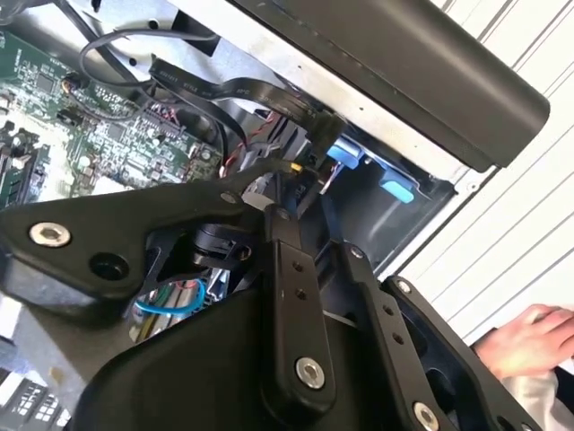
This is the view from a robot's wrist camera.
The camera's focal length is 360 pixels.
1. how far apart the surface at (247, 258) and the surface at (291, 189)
About 0.045 meters
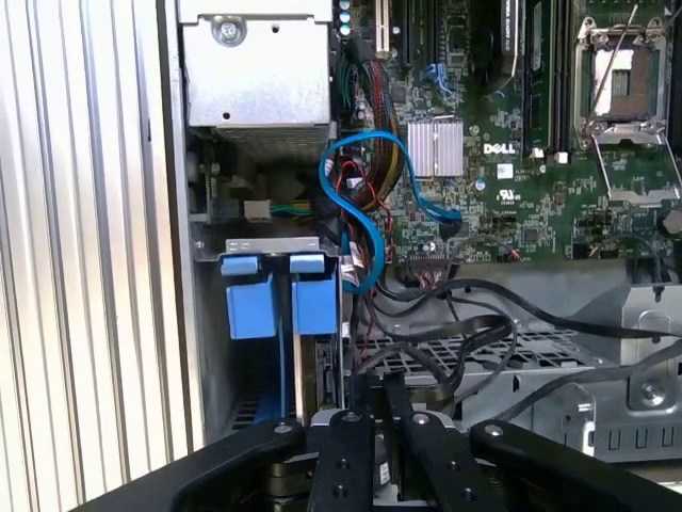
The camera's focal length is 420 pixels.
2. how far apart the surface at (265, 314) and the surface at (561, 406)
About 0.180 meters
